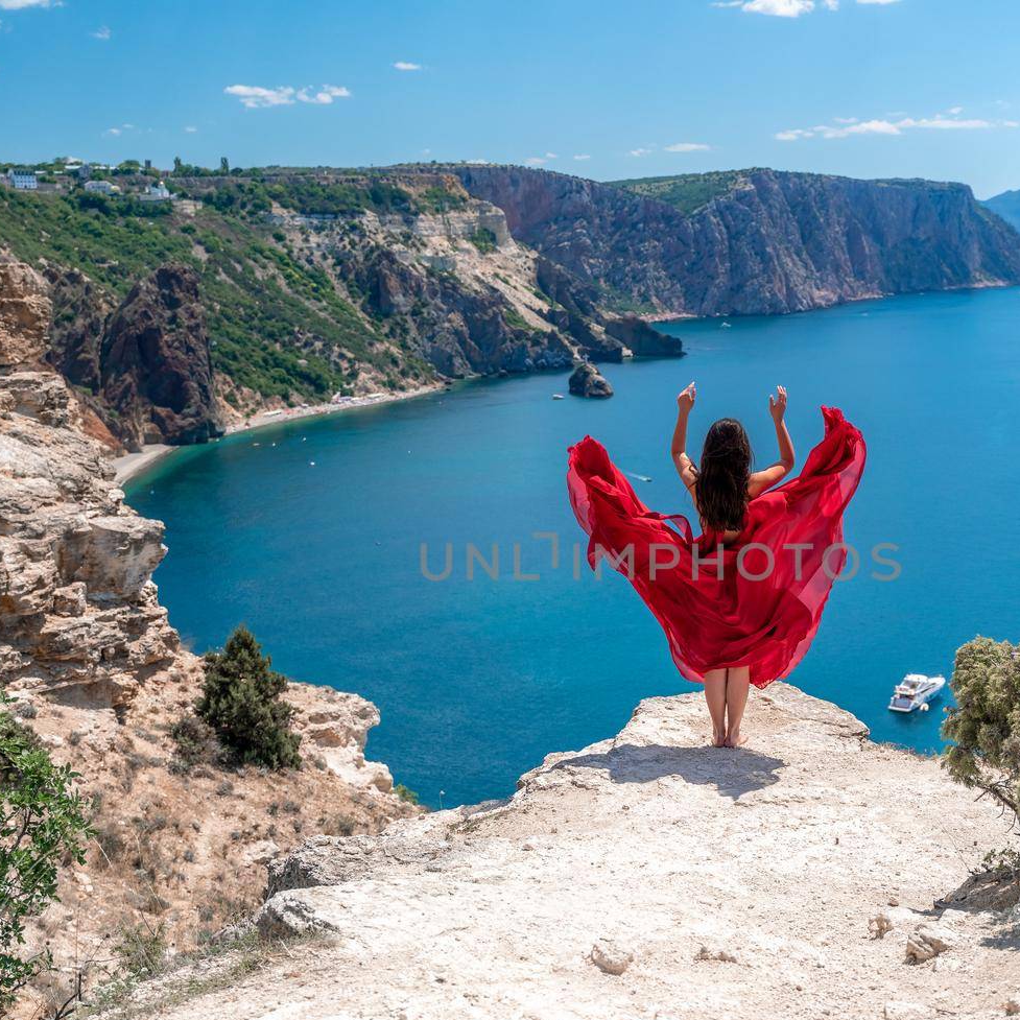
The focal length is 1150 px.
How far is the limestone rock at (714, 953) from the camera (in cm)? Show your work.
Edge pixels: (694, 955), (738, 957)
True span: about 20.7 cm
Span in pixels = sqrt((738 - 694)^2 + (957 - 955)^2) = 44 px
Distance = focal length * true span / span in pixels = 1150 * 20.7 / 44 = 541.0 cm
